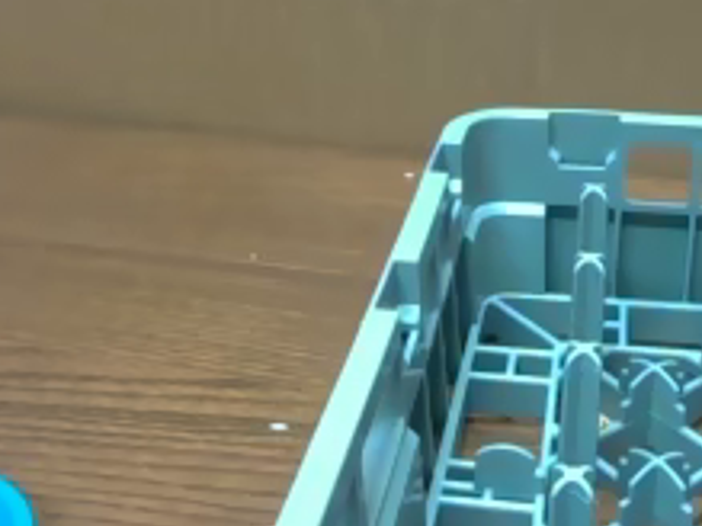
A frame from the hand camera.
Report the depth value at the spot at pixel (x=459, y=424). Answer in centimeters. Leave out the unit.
39.4

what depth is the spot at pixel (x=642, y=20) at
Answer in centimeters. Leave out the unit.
56.6

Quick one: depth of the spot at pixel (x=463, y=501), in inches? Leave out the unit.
13.7

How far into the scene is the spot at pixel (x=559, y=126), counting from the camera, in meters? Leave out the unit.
0.422

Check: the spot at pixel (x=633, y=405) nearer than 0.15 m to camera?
no

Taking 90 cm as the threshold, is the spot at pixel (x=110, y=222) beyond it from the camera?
no

